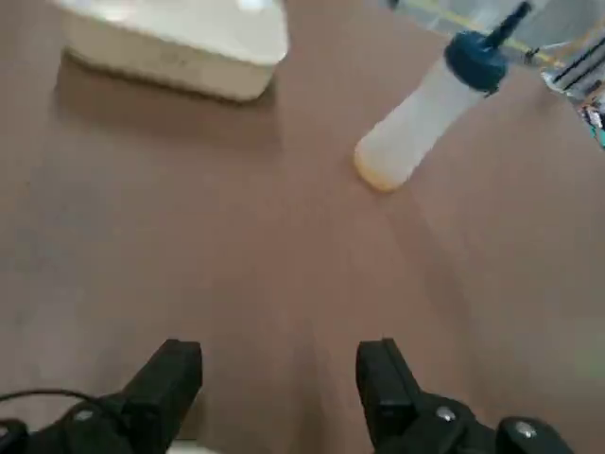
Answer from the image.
The segment joining the surface at [89, 196] and the surface at [517, 339] has a length of 419 mm.
The segment joining the surface at [491, 271] and the surface at [469, 387] has a length of 142 mm.
The segment joining the surface at [220, 297] and the surface at [360, 82] has a length of 354 mm.
